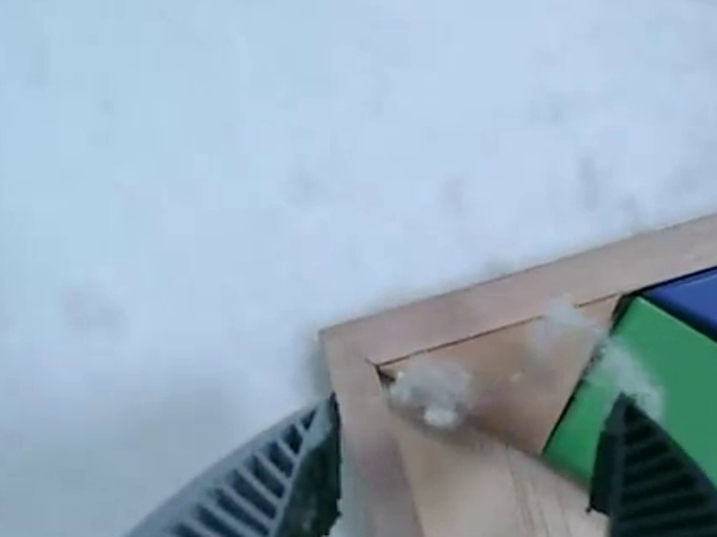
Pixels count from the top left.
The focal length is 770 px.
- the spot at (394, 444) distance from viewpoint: 13.6 cm.
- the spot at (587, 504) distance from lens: 13.4 cm.
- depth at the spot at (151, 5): 15.6 cm.
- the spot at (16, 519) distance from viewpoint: 14.1 cm.
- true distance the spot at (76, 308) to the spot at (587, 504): 10.0 cm.
